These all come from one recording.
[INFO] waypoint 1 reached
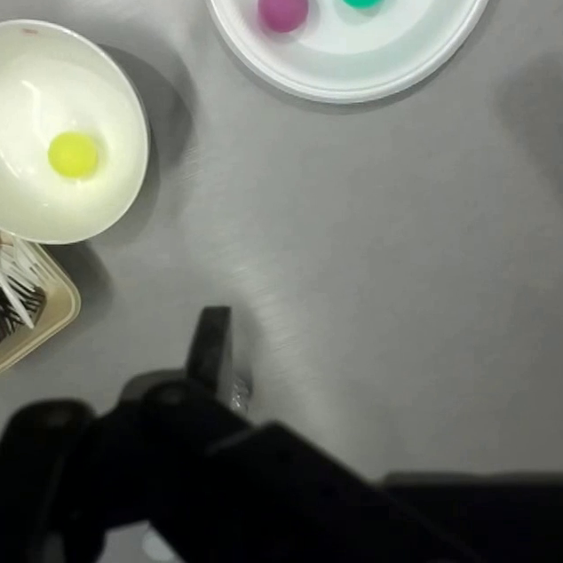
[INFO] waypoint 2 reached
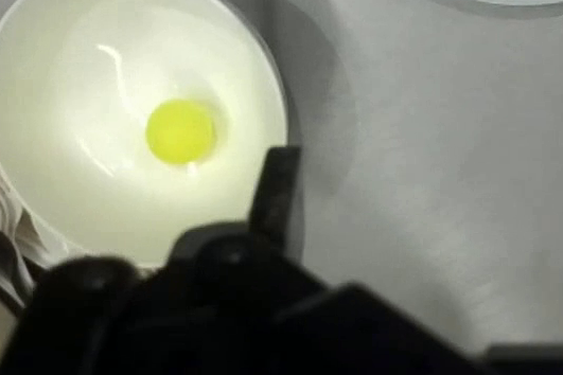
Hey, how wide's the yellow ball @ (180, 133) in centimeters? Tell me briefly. It measures about 4.1 cm.
